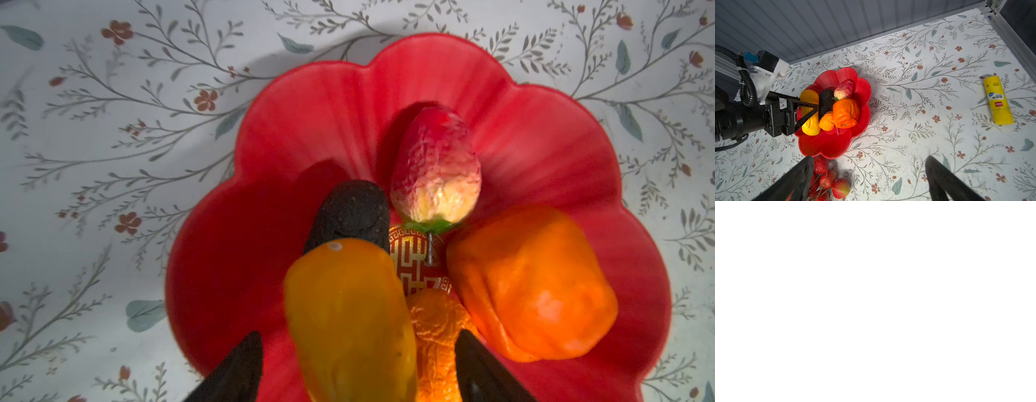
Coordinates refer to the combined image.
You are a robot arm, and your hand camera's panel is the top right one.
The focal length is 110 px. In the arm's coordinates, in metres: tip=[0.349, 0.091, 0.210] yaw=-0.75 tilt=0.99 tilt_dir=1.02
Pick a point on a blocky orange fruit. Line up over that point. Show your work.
Blocky orange fruit: at (845, 113)
Where the gripper would land: (893, 161)
Error right in the picture ≈ -0.097 m
Error up in the picture ≈ 0.100 m
Picture right, in the arm's axes = (cos(yaw), sin(yaw)) = (cos(-0.75), sin(-0.75)) = (0.732, -0.682)
Picture up, in the arm's axes = (-sin(yaw), cos(yaw)) = (0.682, 0.732)
Move = error right × picture right + error up × picture up = -0.097 × (0.732, -0.682) + 0.100 × (0.682, 0.732) = (-0.003, 0.139) m
Goal = tip + move = (0.349, 0.091) + (-0.003, 0.139) = (0.346, 0.230) m
Length of the move = √((-0.003)² + 0.139²) = 0.139 m
Lined up before the move (within 0.02 m)? 0.139 ≥ 0.02, so no
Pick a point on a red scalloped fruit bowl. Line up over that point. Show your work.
Red scalloped fruit bowl: at (829, 144)
Where the gripper would land: (893, 161)
Error right in the picture ≈ -0.165 m
Error up in the picture ≈ 0.041 m
Picture right, in the arm's axes = (cos(yaw), sin(yaw)) = (cos(-0.75), sin(-0.75)) = (0.732, -0.682)
Picture up, in the arm's axes = (-sin(yaw), cos(yaw)) = (0.682, 0.732)
Move = error right × picture right + error up × picture up = -0.165 × (0.732, -0.682) + 0.041 × (0.682, 0.732) = (-0.093, 0.143) m
Goal = tip + move = (0.349, 0.091) + (-0.093, 0.143) = (0.256, 0.234) m
Length of the move = √((-0.093)² + 0.143²) = 0.171 m
Lined up before the move (within 0.02 m)? 0.171 ≥ 0.02, so no
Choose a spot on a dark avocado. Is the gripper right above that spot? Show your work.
Dark avocado: at (825, 102)
Where the gripper would land: (893, 161)
Error right in the picture ≈ -0.182 m
Error up in the picture ≈ 0.149 m
Picture right, in the arm's axes = (cos(yaw), sin(yaw)) = (cos(-0.75), sin(-0.75)) = (0.732, -0.682)
Picture up, in the arm's axes = (-sin(yaw), cos(yaw)) = (0.682, 0.732)
Move = error right × picture right + error up × picture up = -0.182 × (0.732, -0.682) + 0.149 × (0.682, 0.732) = (-0.032, 0.233) m
Goal = tip + move = (0.349, 0.091) + (-0.032, 0.233) = (0.317, 0.324) m
Length of the move = √((-0.032)² + 0.233²) = 0.235 m
Lined up (within 0.02 m)? 0.235 ≥ 0.02, so no
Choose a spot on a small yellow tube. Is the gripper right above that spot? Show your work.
Small yellow tube: at (998, 100)
Where the gripper would land: (893, 161)
Error right in the picture ≈ 0.226 m
Error up in the picture ≈ 0.102 m
Picture right, in the arm's axes = (cos(yaw), sin(yaw)) = (cos(-0.75), sin(-0.75)) = (0.732, -0.682)
Picture up, in the arm's axes = (-sin(yaw), cos(yaw)) = (0.682, 0.732)
Move = error right × picture right + error up × picture up = 0.226 × (0.732, -0.682) + 0.102 × (0.682, 0.732) = (0.235, -0.079) m
Goal = tip + move = (0.349, 0.091) + (0.235, -0.079) = (0.584, 0.012) m
Length of the move = √(0.235² + (-0.079)²) = 0.248 m
Lined up (within 0.02 m)? 0.248 ≥ 0.02, so no
